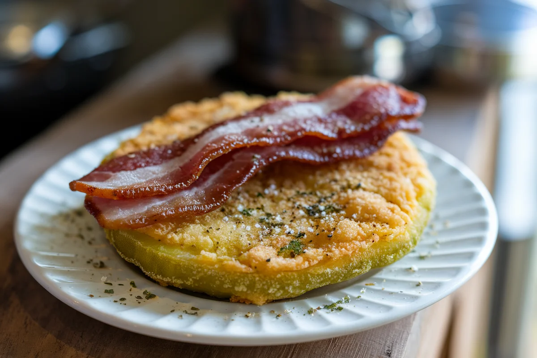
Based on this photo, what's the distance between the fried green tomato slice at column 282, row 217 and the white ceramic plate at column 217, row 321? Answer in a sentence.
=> The actual distance between the fried green tomato slice at column 282, row 217 and the white ceramic plate at column 217, row 321 is close to 0.047 metres.
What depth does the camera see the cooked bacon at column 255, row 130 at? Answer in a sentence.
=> From where the picture was taken, the cooked bacon at column 255, row 130 is about 0.284 metres away.
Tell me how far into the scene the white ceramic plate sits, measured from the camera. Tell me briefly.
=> The depth of the white ceramic plate is 0.237 metres.
